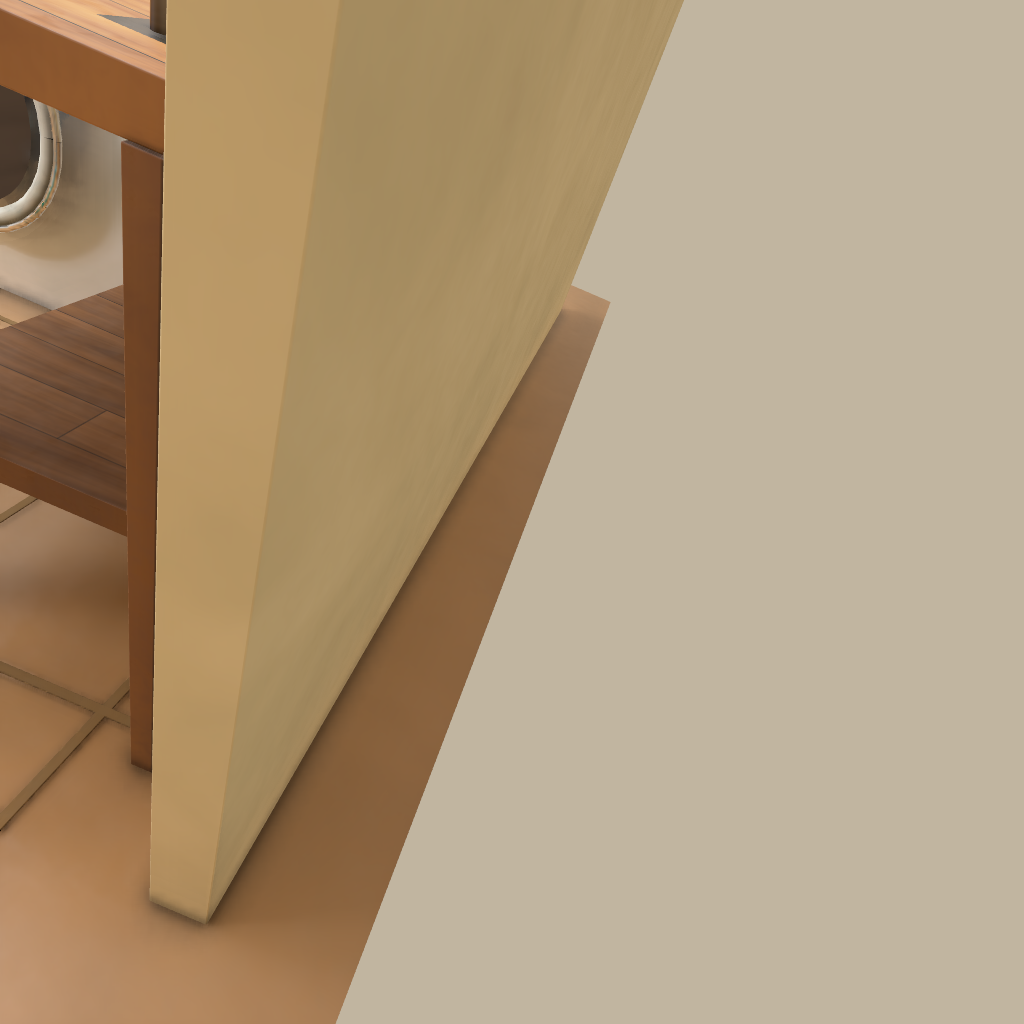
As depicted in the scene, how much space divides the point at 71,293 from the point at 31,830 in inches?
54.80

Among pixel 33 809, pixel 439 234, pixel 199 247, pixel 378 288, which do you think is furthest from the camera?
pixel 33 809

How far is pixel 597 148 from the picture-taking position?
1575 millimetres

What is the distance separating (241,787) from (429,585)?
754mm

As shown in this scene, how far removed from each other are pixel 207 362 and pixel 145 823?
0.811 m

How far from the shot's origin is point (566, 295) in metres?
2.987

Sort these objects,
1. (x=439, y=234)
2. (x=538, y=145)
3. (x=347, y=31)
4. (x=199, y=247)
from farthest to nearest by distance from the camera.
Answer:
(x=538, y=145) > (x=439, y=234) > (x=199, y=247) > (x=347, y=31)

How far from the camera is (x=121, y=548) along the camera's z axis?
125.8cm

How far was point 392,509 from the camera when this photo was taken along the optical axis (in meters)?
0.909

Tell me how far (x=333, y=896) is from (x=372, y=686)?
35.5 centimetres

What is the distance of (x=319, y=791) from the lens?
1033 mm

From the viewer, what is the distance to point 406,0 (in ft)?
1.091

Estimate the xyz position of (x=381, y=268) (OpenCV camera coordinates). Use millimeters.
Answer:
(-90, -168, 461)

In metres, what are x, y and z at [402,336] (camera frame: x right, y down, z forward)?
(-0.097, -0.155, 0.588)

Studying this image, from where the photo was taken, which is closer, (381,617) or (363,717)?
(363,717)

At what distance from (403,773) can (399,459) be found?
57.6 centimetres

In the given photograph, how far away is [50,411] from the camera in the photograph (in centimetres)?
101.1

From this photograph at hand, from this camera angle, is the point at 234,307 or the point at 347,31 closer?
the point at 347,31

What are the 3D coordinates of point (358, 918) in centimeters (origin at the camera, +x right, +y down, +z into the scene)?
(-21.1, 56.0, 91.9)

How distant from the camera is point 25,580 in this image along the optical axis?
3.746ft

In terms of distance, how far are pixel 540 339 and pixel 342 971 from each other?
2073mm

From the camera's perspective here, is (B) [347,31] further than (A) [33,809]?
No

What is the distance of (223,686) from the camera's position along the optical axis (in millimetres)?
563
